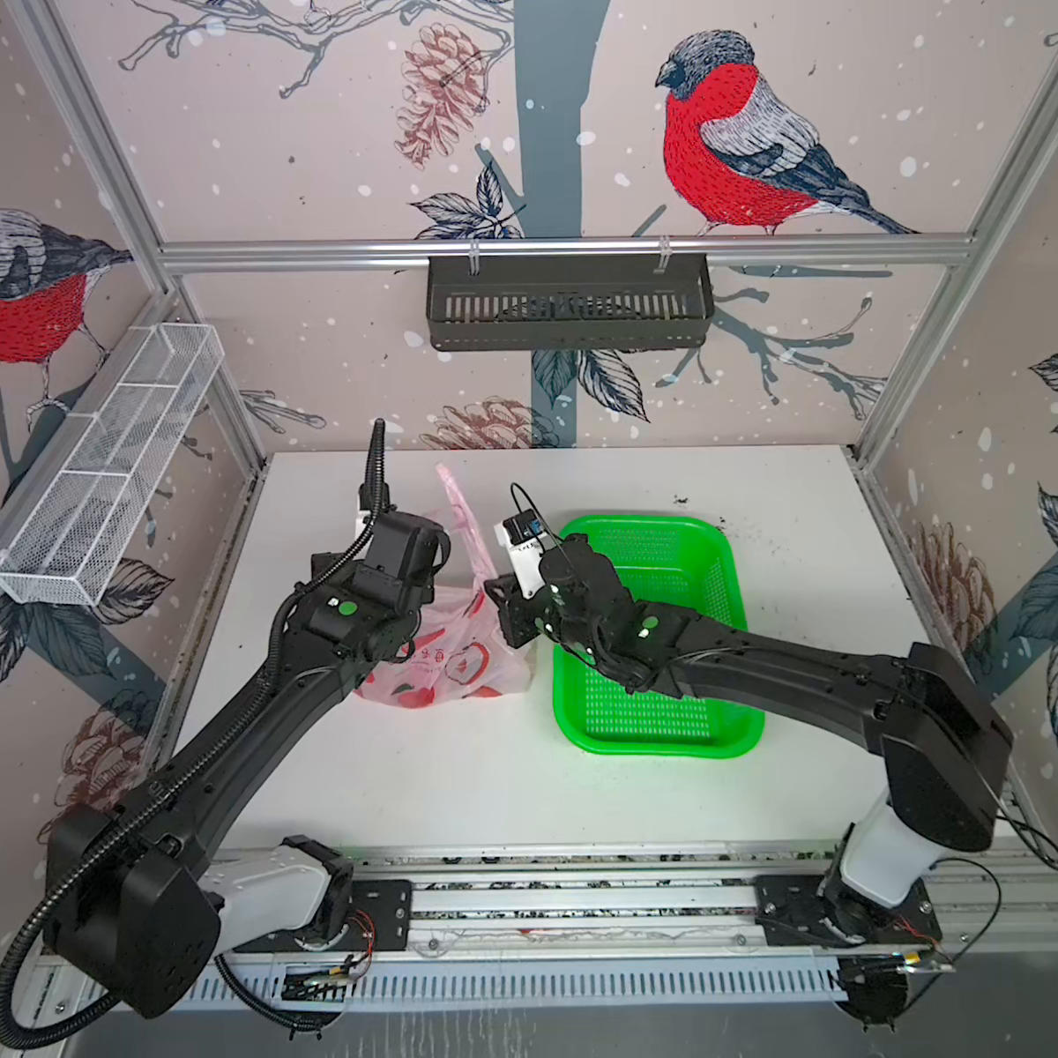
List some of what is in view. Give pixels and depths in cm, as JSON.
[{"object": "white wire mesh shelf", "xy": [108, 460], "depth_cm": 81.0}]
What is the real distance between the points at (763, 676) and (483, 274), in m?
0.72
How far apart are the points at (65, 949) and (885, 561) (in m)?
1.15
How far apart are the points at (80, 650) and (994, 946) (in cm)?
112.9
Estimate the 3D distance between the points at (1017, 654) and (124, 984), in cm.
105.7
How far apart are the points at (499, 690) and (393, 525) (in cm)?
38.8
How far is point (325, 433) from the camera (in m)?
1.26
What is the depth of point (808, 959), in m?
0.72
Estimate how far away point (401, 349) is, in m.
1.12
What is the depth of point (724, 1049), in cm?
66.6
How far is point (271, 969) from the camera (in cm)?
71.5
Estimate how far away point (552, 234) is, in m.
0.98
